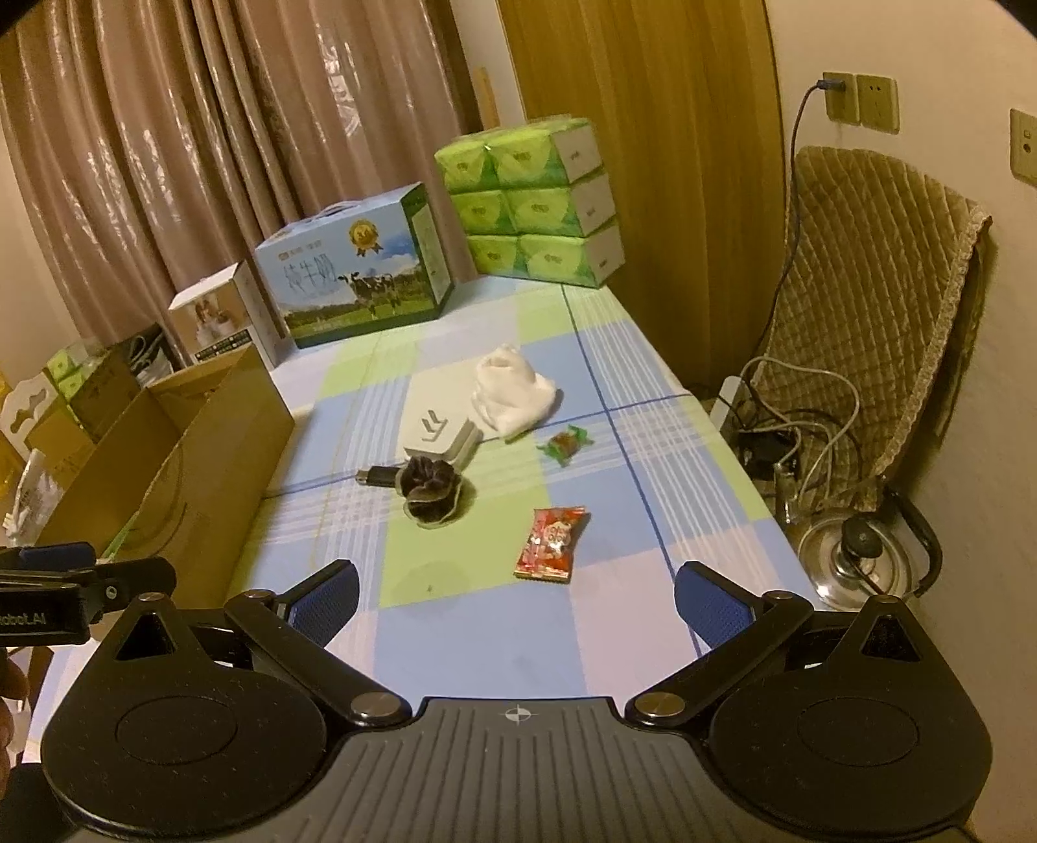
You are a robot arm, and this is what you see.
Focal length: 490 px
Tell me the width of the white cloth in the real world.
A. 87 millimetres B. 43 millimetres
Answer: A.
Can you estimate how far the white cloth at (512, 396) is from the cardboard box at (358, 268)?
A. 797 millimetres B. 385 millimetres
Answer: B.
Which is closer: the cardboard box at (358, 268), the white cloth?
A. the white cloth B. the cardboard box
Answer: A.
